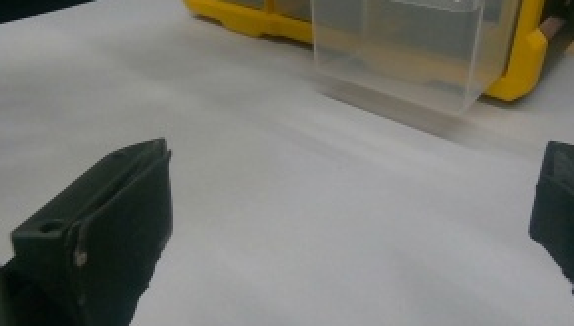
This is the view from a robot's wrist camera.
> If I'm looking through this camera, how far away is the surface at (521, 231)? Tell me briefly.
About 21.1 cm.
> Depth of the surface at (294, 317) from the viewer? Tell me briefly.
About 18.5 cm from the camera.
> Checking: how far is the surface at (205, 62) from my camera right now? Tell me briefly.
40.4 cm from the camera.
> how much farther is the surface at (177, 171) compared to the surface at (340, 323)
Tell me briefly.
That's about 9.2 cm.
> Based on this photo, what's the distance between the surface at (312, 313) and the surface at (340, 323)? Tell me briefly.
Roughly 1.2 cm in a straight line.
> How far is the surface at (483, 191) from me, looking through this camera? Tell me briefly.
Somewhere near 23.5 cm.
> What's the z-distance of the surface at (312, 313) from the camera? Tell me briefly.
I'd estimate 18.5 cm.
